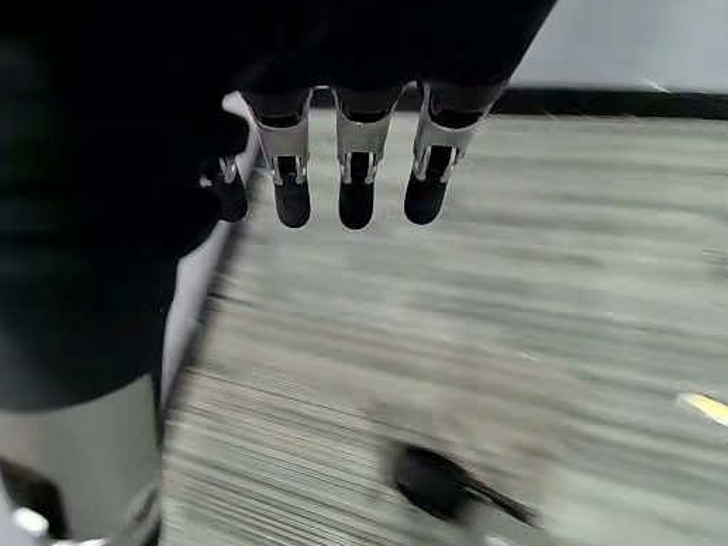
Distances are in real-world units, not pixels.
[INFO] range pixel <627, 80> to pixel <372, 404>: 59.0 cm
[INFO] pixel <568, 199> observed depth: 71.8 cm
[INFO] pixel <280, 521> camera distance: 59.5 cm
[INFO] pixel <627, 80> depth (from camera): 70.8 cm
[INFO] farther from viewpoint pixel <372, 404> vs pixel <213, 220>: pixel <372, 404>
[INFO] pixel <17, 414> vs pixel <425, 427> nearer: pixel <17, 414>
